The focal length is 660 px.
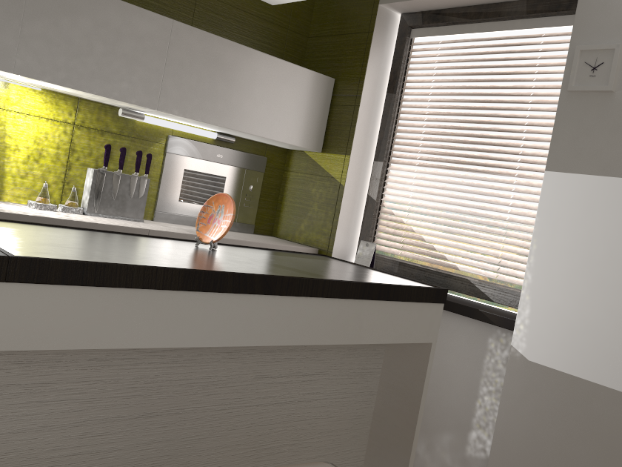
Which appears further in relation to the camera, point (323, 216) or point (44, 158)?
point (323, 216)

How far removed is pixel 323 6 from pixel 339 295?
2515 millimetres

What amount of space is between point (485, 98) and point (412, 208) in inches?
357

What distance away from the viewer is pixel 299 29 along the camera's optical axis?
3.96 m

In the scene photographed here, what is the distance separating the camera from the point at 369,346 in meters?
2.40

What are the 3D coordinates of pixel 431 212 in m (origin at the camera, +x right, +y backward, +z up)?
(0.63, -3.43, 0.11)

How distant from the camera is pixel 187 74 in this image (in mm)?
3160

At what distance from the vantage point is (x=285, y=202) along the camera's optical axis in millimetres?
4016

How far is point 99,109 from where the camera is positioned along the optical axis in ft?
10.7

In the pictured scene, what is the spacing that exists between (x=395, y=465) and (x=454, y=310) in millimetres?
837

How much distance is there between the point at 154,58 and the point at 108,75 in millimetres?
240

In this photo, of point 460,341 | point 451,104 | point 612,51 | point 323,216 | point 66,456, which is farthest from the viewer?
point 451,104

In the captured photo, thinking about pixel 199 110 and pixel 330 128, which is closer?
pixel 199 110

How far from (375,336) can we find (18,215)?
5.00 ft

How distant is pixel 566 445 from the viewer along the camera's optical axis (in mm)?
2461

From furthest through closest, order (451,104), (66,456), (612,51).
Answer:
1. (451,104)
2. (612,51)
3. (66,456)

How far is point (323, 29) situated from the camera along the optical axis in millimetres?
3914

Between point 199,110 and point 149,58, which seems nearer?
point 149,58

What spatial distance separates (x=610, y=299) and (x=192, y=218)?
220cm

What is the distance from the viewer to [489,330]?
2.88 metres

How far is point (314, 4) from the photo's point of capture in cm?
401

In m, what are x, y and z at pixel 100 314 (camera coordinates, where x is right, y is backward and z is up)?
(-0.47, -1.48, -0.18)

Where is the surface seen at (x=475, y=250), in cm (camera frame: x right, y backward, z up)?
(80, -319, -8)
